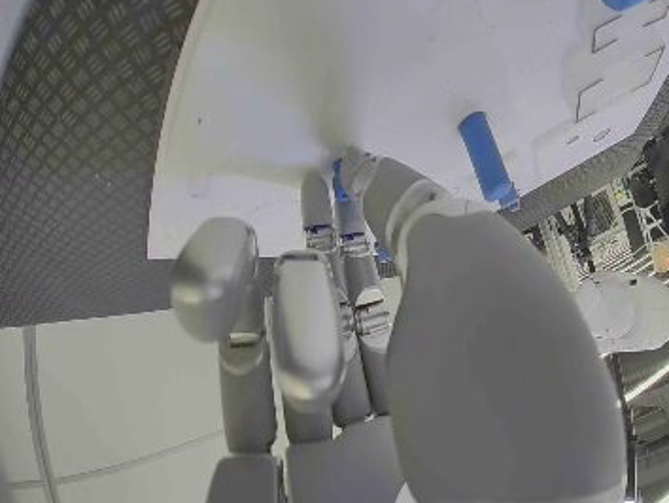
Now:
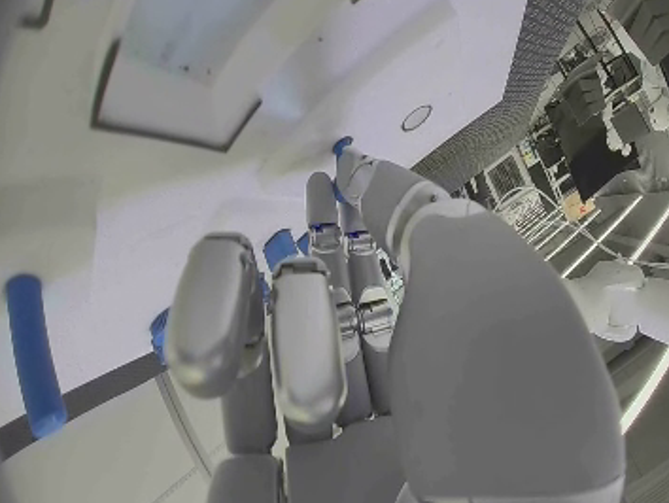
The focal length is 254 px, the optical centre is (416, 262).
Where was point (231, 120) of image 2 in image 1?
[588, 111]
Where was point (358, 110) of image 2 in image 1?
[591, 123]
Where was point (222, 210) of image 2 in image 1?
[519, 150]
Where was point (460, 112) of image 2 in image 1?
[615, 137]
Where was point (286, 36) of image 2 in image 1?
[614, 92]
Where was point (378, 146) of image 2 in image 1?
[581, 146]
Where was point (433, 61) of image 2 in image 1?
[623, 108]
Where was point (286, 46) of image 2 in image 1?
[612, 95]
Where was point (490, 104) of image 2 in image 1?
[628, 135]
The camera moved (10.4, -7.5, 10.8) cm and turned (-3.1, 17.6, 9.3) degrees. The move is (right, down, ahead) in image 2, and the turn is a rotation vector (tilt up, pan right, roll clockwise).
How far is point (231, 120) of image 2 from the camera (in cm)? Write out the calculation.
Same point in image 1: (588, 111)
Lens distortion: too large to triangulate
Depth by eye ~ 5.2 cm
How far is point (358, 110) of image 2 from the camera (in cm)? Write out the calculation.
Same point in image 1: (591, 123)
Lens distortion: too large to triangulate
Depth by eye ~ 10.7 cm
